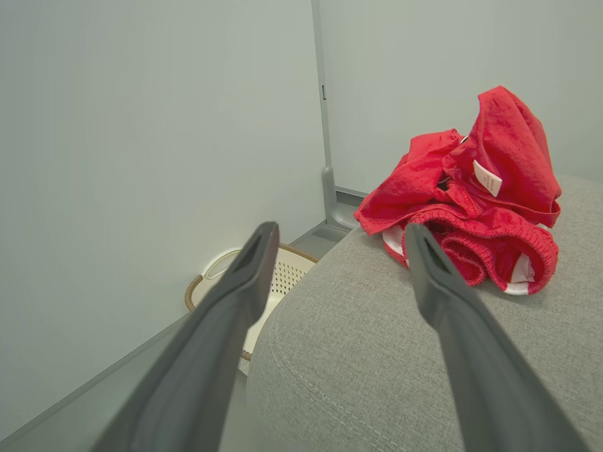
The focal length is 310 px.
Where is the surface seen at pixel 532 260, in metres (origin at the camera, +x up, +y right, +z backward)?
(-0.028, 0.181, -0.223)

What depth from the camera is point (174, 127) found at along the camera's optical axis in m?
0.541

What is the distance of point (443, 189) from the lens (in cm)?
29.8

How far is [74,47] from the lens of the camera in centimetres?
41.6

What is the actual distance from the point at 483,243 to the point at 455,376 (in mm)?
216

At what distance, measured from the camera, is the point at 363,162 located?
1014 millimetres

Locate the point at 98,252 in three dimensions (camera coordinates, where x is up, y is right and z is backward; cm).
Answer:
(-4.3, -32.6, -52.2)

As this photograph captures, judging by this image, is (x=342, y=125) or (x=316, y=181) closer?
(x=316, y=181)

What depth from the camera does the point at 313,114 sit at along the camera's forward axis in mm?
765

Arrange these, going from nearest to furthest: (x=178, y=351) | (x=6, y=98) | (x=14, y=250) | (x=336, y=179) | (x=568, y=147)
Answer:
(x=178, y=351)
(x=6, y=98)
(x=14, y=250)
(x=568, y=147)
(x=336, y=179)

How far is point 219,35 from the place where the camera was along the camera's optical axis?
1.781 feet

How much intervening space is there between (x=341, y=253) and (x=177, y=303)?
0.442 m

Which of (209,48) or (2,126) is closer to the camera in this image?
(2,126)

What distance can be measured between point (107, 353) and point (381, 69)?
3.005 feet

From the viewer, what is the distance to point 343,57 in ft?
2.894

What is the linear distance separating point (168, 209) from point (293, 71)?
39.9 centimetres

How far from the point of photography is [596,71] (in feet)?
1.766

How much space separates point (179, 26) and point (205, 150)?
206 mm

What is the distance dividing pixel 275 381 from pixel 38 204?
42.2cm

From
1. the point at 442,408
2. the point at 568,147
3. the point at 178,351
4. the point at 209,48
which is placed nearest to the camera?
the point at 178,351

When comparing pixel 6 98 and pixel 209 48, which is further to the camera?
pixel 209 48

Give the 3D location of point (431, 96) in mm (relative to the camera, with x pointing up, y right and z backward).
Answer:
(348, 348, -775)

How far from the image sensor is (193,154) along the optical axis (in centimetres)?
58.0
